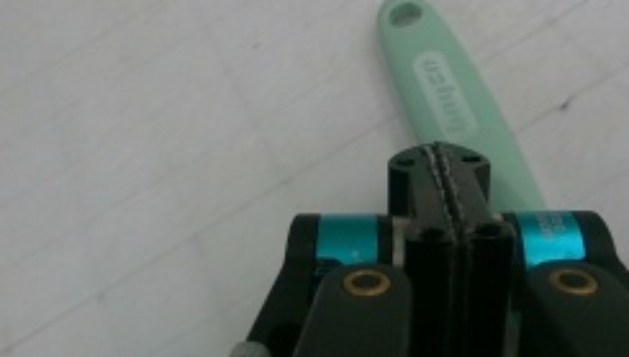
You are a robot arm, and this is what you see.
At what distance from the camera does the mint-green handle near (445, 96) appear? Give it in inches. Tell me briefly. The mint-green handle near (445, 96) is at a depth of 4.4 inches.
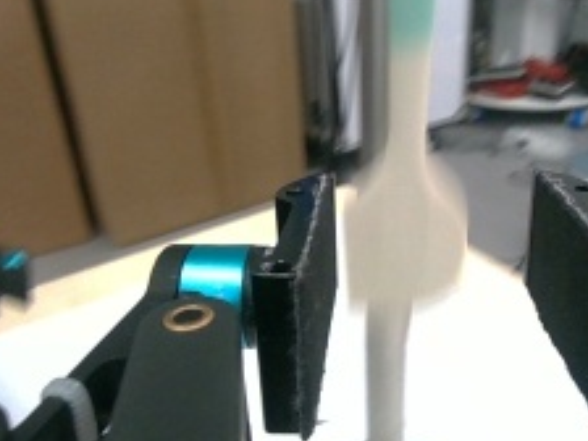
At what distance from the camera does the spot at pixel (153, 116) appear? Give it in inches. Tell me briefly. The spot at pixel (153, 116) is at a depth of 72.6 inches.
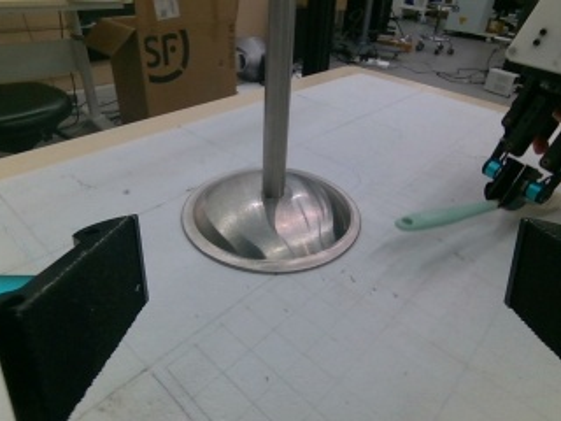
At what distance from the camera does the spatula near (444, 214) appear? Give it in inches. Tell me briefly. The spatula near (444, 214) is at a depth of 12.0 inches.
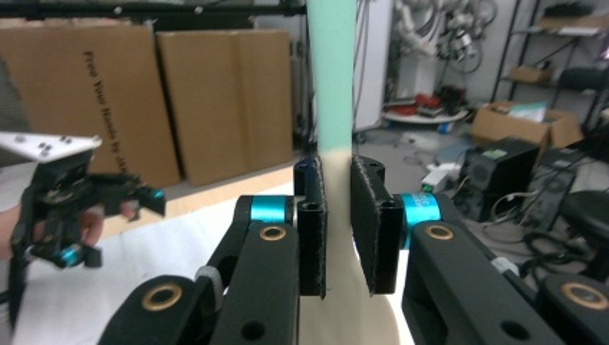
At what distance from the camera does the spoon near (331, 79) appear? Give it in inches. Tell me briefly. The spoon near (331, 79) is at a depth of 3.8 inches.
